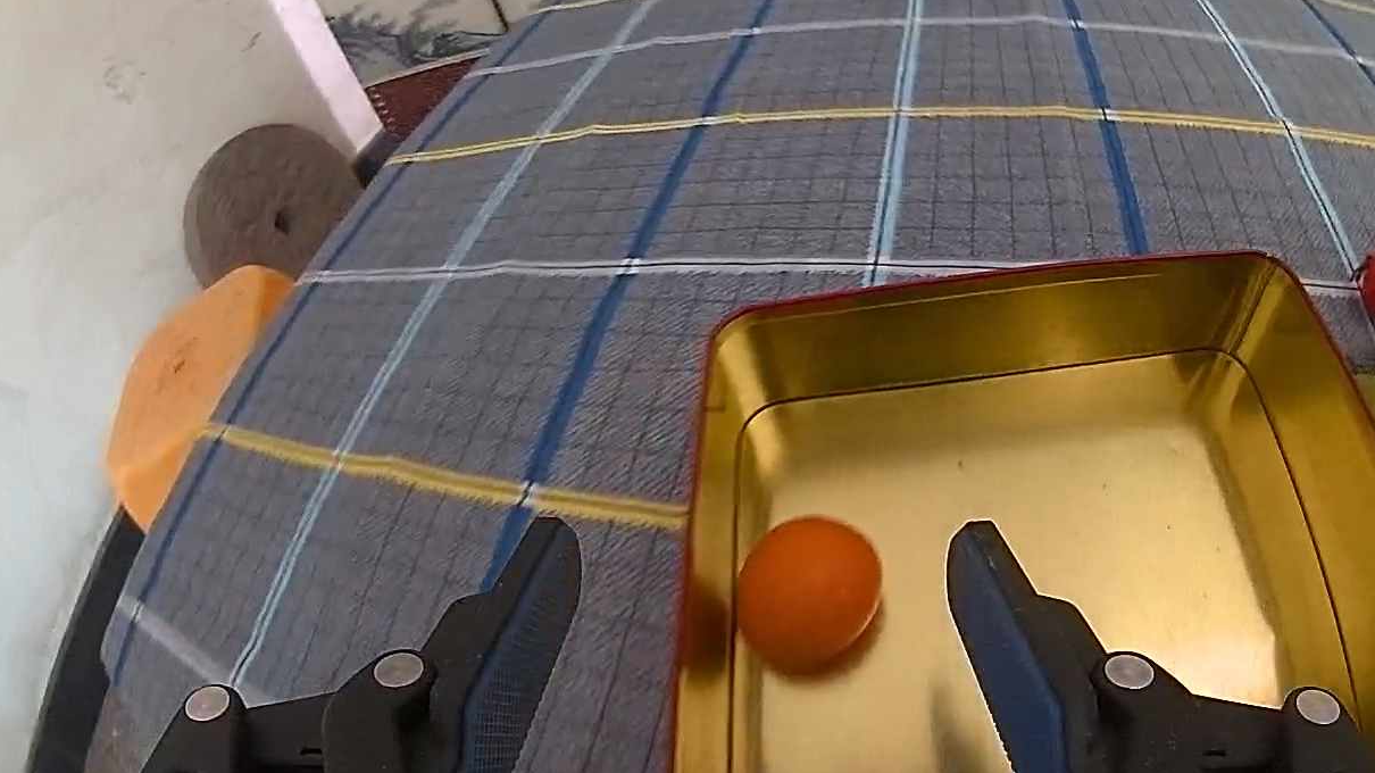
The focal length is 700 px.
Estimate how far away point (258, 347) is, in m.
0.318
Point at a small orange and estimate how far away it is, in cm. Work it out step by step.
Position in the image: (810, 584)
Edge pixels: (754, 651), (858, 533)
Size in pixels = √((858 − 754)² + (651 − 533)²) = 157 px
True size ≈ 3.8 cm
Depth = focal length × true size / size in pixels = 700 × 3.8 / 157 = 16.9 cm
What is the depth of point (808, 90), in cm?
35.2
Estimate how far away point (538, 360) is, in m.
0.264
